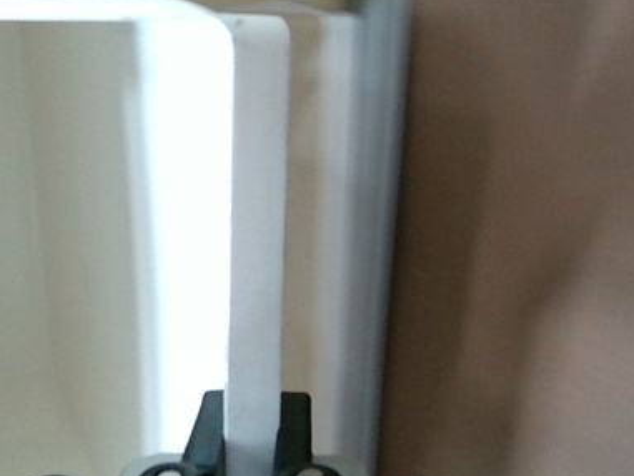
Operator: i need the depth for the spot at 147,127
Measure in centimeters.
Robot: 25.8
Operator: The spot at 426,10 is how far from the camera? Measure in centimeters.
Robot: 20.9
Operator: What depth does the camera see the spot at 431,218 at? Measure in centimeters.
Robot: 22.0
